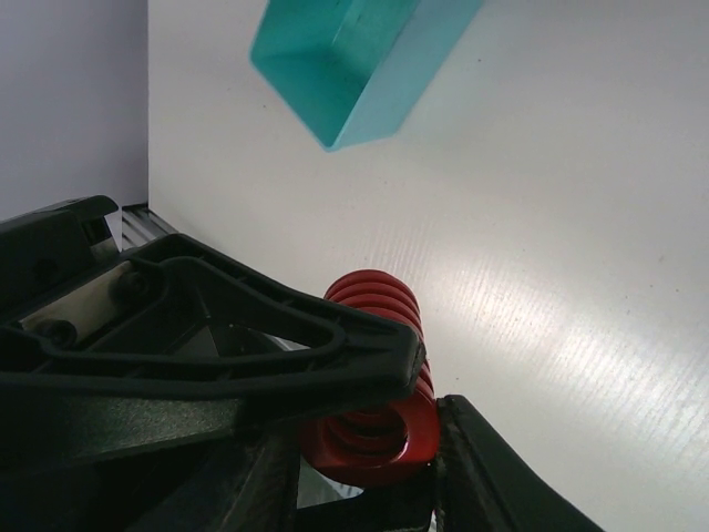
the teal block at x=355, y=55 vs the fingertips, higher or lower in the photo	higher
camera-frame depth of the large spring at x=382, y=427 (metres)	0.084
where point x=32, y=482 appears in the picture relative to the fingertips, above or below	below
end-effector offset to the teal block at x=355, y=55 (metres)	0.001 to the left, 0.071 up and 0.300 forward
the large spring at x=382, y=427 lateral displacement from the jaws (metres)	0.005 to the right
